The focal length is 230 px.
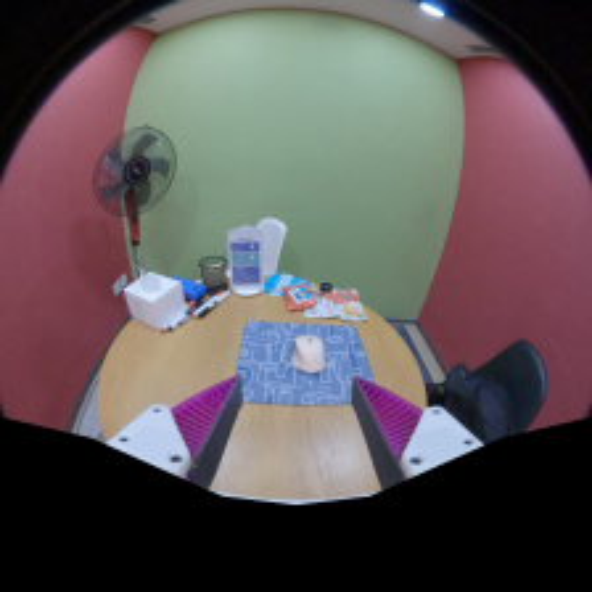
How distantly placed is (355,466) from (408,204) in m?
1.527

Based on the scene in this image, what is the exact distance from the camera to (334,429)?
0.370m

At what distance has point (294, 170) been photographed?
121.9 centimetres

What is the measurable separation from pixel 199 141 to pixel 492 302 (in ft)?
6.591

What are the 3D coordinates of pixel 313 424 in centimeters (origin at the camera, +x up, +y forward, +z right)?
(-23.7, 37.8, 3.1)

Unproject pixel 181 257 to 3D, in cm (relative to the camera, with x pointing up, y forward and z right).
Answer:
(26.2, 145.9, -80.5)

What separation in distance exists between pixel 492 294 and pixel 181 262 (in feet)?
6.785

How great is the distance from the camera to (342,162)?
119.9 cm

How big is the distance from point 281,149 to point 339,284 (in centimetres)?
100.1

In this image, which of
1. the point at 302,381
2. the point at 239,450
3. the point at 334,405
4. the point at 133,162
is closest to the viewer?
the point at 239,450

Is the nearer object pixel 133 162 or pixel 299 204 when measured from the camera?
pixel 133 162

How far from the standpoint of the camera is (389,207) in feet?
4.466

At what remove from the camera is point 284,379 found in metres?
0.460

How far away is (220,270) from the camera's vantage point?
0.692 metres

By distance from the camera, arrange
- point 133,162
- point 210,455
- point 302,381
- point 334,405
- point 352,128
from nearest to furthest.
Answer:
point 210,455 < point 334,405 < point 302,381 < point 133,162 < point 352,128

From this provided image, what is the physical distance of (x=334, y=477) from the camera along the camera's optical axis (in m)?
0.286

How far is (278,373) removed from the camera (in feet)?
1.544

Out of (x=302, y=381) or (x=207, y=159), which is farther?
(x=207, y=159)

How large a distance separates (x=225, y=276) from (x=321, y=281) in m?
1.002

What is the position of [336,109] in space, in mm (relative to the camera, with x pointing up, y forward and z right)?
(1085, 1005, 237)

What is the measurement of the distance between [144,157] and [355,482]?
4.176 ft

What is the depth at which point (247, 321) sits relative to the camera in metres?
0.615

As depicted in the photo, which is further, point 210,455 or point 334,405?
point 334,405
